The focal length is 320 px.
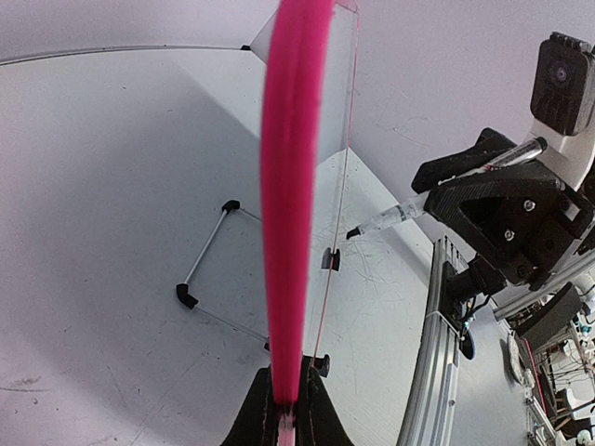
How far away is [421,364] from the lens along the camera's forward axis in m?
0.437

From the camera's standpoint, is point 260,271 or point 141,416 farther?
point 260,271

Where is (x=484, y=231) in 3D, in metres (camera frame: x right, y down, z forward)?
(0.108, 0.008, 0.152)

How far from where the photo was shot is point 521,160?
0.140m

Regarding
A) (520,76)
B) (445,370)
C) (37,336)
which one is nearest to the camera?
(37,336)

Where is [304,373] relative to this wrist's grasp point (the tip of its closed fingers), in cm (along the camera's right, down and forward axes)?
(0.4, -0.7, -1.1)

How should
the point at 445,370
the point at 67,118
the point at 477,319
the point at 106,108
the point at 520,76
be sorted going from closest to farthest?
the point at 67,118 → the point at 106,108 → the point at 445,370 → the point at 520,76 → the point at 477,319

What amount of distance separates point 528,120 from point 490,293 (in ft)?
1.336

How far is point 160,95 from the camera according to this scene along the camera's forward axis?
42.7cm

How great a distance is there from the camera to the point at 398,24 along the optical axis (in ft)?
2.030

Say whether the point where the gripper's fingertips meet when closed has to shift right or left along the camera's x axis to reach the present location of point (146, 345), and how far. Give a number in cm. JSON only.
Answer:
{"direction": "left", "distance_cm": 11.9}

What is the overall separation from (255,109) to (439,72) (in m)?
0.434

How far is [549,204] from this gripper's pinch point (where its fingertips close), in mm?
163

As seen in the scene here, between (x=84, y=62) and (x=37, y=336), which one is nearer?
(x=37, y=336)

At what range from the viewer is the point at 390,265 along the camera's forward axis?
1.815 ft

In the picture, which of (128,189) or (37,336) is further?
(128,189)

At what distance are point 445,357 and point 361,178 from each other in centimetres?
41.5

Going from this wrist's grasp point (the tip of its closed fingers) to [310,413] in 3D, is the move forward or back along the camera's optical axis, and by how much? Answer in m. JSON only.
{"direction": "back", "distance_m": 0.028}

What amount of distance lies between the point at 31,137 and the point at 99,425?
28.7 cm

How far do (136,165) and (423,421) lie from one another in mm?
500

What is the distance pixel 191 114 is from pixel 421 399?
0.543 meters

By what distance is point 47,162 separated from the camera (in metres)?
0.254

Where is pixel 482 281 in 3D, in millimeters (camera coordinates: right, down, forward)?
(400, 132, 562)

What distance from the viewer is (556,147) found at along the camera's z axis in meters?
0.134

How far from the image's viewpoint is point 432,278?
644 millimetres

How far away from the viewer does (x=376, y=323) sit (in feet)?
1.420

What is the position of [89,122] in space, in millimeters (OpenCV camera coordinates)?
(-239, -114, 317)
